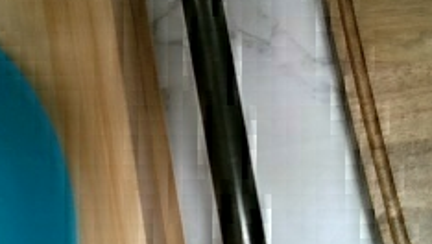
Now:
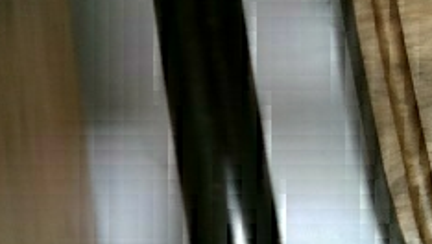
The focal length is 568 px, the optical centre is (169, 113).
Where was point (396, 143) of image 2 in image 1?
[379, 193]
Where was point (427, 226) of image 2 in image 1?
[399, 240]
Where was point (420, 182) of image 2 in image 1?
[394, 215]
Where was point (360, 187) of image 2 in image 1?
[361, 221]
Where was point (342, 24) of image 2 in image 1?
[346, 120]
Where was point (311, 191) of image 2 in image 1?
[331, 221]
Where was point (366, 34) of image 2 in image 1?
[360, 129]
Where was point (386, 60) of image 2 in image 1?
[372, 144]
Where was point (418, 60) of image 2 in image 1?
[390, 144]
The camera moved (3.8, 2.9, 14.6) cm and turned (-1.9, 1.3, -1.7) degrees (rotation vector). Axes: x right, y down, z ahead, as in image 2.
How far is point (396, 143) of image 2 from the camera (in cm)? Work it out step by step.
In image 1: (379, 193)
Lens distortion: small
With the camera's turn undone = (379, 193) rotated by (1.9, -1.3, 1.7) degrees = (361, 179)
Shift in y = 179 − 143 = 36 px
Pixels from centre = 179 − 113 = 66 px
Depth = (focal length × move down − pixels from centre × move ahead) / shift = (568 × 2.9 − 66 × 14.6) / 36 = (1647.2 − 963.6) / 36 = 683.6 / 36 = 19.0 cm
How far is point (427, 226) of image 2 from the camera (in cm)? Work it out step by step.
In image 1: (399, 240)
Lens distortion: small
With the camera's turn undone = (399, 240) rotated by (1.9, -1.3, 1.7) degrees = (379, 226)
Shift in x = 379 − 427 = -48 px
Pixels from centre = 379 − 169 = 210 px
Depth = (focal length × move right − pixels from centre × move ahead) / shift = (568 × 3.8 − 210 × 14.6) / (-48) = (2158.4 − 3066) / (-48) = -907.6 / (-48) = 18.9 cm
